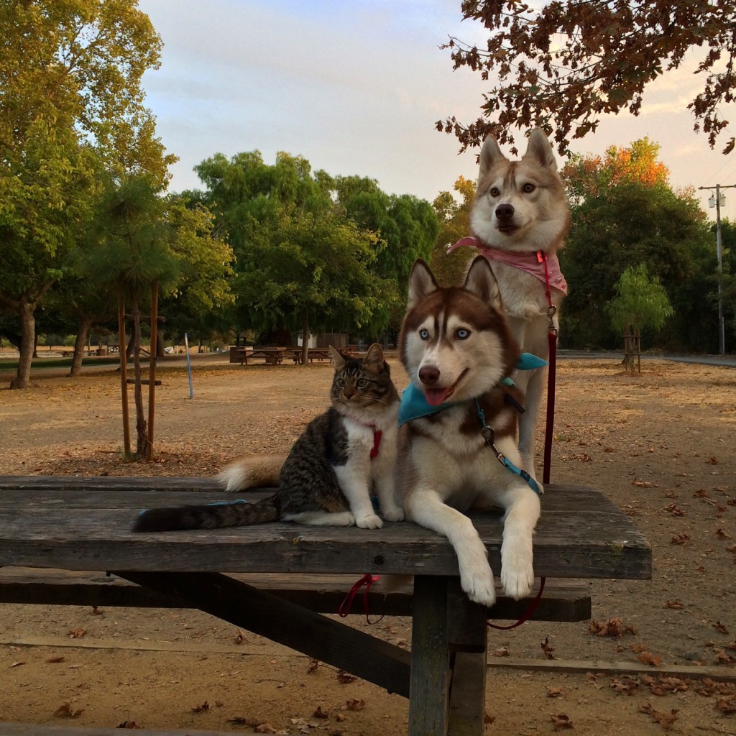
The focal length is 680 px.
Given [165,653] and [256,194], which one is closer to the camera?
[165,653]

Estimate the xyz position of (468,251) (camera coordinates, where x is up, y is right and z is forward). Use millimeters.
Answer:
(6992, 6003, 40656)

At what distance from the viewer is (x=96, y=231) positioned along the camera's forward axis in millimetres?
10156

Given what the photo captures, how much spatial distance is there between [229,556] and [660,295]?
87.8 feet

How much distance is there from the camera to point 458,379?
8.04 feet

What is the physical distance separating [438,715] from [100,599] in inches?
86.7

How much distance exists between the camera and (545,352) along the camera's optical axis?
11.6ft

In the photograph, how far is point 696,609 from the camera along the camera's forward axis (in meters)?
4.91

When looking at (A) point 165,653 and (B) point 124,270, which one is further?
(B) point 124,270

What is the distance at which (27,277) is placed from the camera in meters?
20.0

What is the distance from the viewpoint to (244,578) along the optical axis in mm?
4031

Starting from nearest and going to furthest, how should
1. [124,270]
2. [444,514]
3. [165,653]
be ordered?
[444,514], [165,653], [124,270]

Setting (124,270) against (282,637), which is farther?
(124,270)

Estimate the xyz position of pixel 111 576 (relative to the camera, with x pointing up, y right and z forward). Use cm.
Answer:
(-129, -159, 421)

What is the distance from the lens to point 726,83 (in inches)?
275

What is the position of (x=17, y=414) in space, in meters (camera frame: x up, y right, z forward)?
(-1.10, -8.34, 16.17)

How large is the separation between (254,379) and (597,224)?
21292mm

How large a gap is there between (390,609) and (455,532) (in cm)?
154

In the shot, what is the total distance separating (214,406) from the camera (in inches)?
686

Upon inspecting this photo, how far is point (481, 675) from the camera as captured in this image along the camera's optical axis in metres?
3.09

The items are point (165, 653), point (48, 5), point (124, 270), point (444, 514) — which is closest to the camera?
point (444, 514)

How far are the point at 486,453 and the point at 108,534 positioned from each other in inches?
54.9

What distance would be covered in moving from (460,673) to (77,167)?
20903 millimetres
